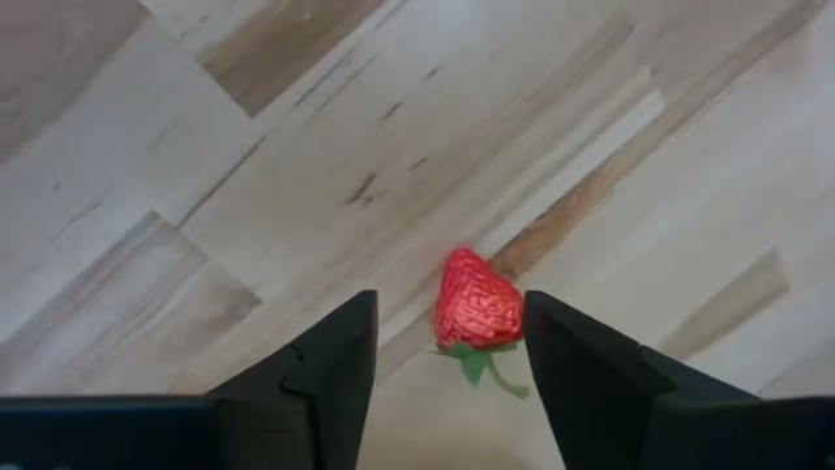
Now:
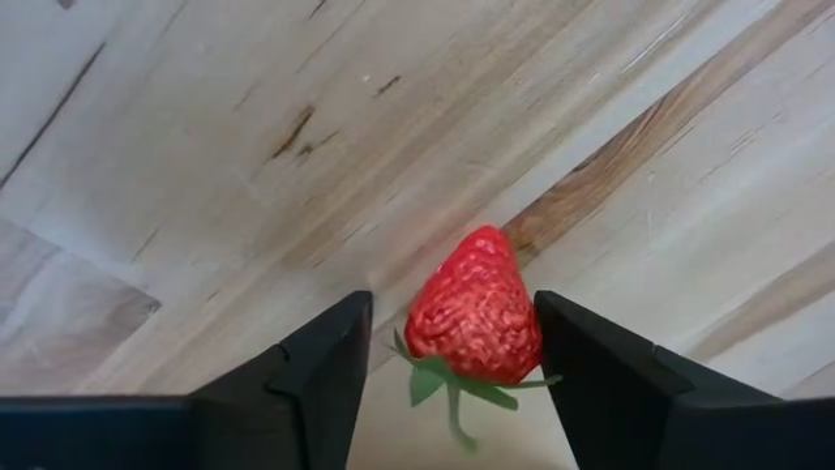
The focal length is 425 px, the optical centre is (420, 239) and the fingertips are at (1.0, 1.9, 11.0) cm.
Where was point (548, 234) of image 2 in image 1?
[523, 264]
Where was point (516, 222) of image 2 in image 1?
[499, 255]
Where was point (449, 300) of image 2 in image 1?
[451, 301]
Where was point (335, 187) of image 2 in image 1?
[383, 224]
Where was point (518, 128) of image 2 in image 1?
[498, 191]
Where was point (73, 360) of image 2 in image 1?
[195, 341]
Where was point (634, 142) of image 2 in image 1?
[576, 202]
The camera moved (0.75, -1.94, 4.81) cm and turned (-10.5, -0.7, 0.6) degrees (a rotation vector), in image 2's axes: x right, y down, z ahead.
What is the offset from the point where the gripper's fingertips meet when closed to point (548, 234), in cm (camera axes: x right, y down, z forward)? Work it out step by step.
In image 1: (523, 264)
Lens distortion: small
Without the rotation = (523, 264) rotated by (10.5, 0.7, -0.6) degrees = (529, 185)
Parallax in y = 185 − 234 = -49 px
Pixels from centre = 185 − 239 = -54 px
Depth = (focal length × move down − pixels from centre × move ahead) ÷ parallax = (425 × (-1.94) − (-54) × 4.81) ÷ (-49) = (-824.5 − (-259.74)) ÷ (-49) = -564.76 ÷ (-49) = 11.5 cm
Right of the camera = (x − centre x) × depth ÷ focal length = (548 − 420) × 11.5 ÷ 425 = 3.5 cm
Down from the camera = (y − centre y) × depth ÷ focal length = (234 − 239) × 11.5 ÷ 425 = -0.1 cm
Offset = (right, down, depth) − fingertips = (3.5, -0.1, 11.5) − (1.0, 1.9, 11.0) = (2.5, -2.0, 0.5) cm
Between the fingers? maybe
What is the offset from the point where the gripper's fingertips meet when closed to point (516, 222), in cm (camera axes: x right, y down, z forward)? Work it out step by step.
In image 1: (499, 255)
Lens distortion: small
Without the rotation = (499, 255) rotated by (10.5, 0.7, -0.6) degrees = (505, 176)
Parallax in y = 176 − 222 = -46 px
Pixels from centre = 176 − 239 = -63 px
Depth = (focal length × move down − pixels from centre × move ahead) ÷ parallax = (425 × (-1.94) − (-63) × 4.81) ÷ (-46) = (-824.5 − (-303.03)) ÷ (-46) = -521.47 ÷ (-46) = 11.3 cm
Right of the camera = (x − centre x) × depth ÷ focal length = (516 − 420) × 11.3 ÷ 425 = 2.6 cm
Down from the camera = (y − centre y) × depth ÷ focal length = (222 − 239) × 11.3 ÷ 425 = -0.5 cm
Offset = (right, down, depth) − fingertips = (2.6, -0.5, 11.3) − (1.0, 1.9, 11.0) = (1.6, -2.4, 0.3) cm
Between the fingers? no
